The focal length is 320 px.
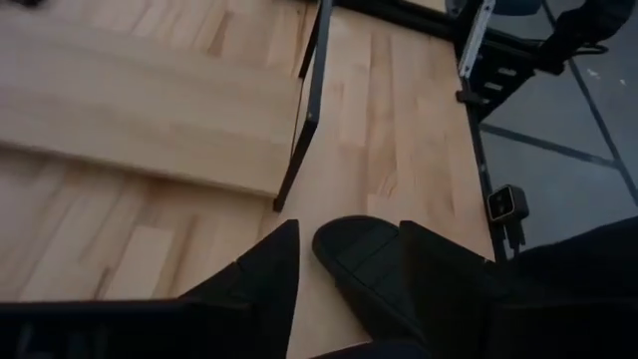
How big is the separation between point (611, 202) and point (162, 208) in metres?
2.70

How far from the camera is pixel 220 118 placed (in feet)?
1.35

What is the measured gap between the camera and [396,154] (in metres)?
0.52

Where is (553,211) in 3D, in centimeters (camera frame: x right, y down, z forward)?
(137.6, 17.3, 189.1)

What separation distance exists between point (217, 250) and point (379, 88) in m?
0.41

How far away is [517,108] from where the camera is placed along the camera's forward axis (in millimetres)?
2352

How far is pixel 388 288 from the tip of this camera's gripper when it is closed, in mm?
252

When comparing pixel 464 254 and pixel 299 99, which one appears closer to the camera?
pixel 464 254

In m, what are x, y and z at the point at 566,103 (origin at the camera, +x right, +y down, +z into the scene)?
(1.989, -0.643, 2.586)

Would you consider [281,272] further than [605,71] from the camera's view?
No

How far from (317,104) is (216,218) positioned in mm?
204

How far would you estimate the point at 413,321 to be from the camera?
31.7 centimetres

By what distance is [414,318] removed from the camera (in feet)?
1.05

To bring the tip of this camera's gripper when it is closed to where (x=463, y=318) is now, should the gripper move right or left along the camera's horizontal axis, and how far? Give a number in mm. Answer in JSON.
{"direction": "right", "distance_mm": 20}

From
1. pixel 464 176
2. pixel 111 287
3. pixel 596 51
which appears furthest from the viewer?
pixel 596 51

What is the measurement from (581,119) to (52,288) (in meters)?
3.25

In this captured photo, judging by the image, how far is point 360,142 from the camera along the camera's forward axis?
51.4 cm

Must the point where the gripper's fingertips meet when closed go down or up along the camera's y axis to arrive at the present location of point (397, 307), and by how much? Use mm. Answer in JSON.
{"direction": "down", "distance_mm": 106}

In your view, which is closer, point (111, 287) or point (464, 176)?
point (111, 287)

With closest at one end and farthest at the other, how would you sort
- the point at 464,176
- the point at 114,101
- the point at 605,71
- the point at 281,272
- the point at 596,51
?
the point at 281,272 → the point at 114,101 → the point at 464,176 → the point at 596,51 → the point at 605,71

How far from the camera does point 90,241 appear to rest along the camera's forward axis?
34.2 centimetres

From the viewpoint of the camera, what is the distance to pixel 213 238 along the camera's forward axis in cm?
37.9

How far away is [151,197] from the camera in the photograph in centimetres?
38.3

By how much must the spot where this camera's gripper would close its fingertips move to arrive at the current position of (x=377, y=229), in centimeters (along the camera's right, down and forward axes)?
(5.8, 3.8, 28.0)

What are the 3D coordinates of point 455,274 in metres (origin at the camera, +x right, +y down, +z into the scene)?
(0.029, 0.020, 0.070)

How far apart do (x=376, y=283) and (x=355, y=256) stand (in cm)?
3.7

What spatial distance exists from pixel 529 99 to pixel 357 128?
99.86 inches
